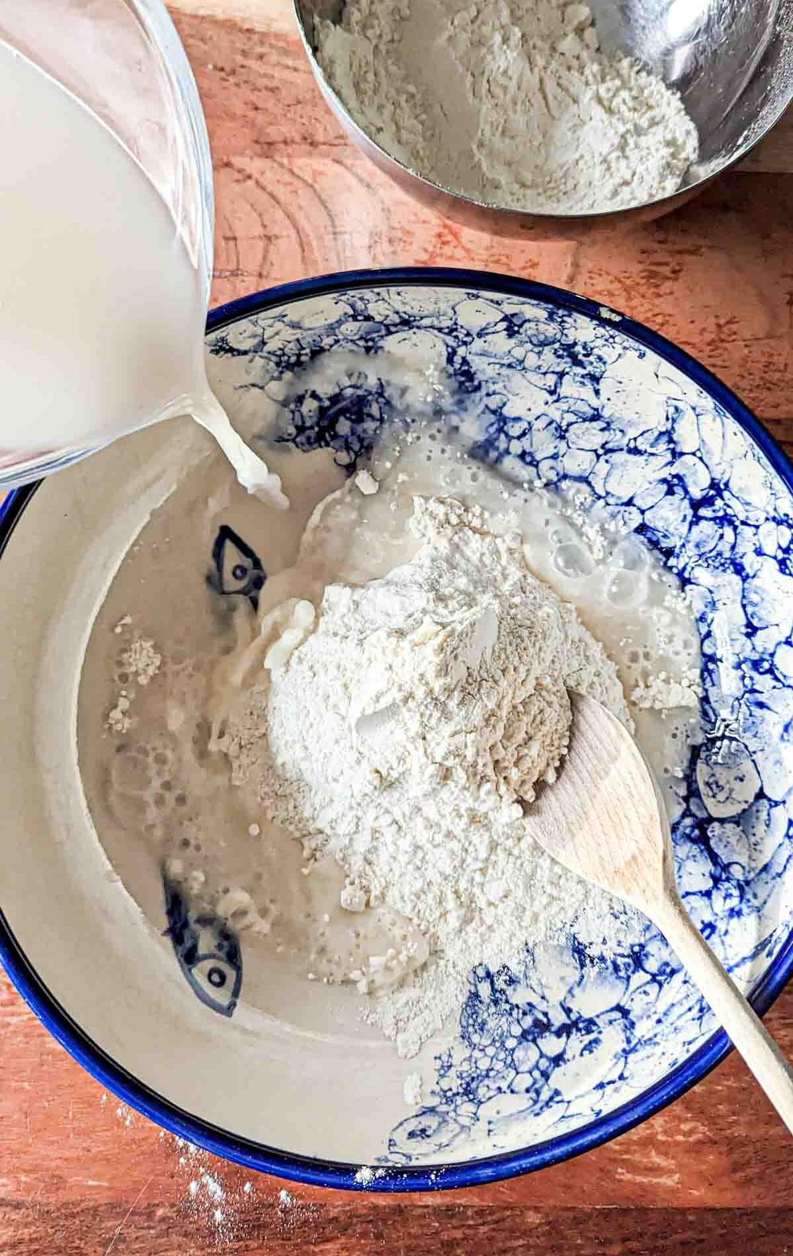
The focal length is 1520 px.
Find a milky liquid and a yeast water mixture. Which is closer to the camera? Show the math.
Milky liquid: at (224, 655), depth ≈ 52.6 cm
Yeast water mixture: at (370, 721), depth ≈ 47.4 cm
Comparison: 47.4 < 52.6
Closer to the camera: yeast water mixture
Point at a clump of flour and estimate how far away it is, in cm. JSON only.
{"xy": [431, 754], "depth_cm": 46.7}
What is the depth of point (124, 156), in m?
0.438
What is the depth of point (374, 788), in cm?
48.2
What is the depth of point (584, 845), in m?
0.480
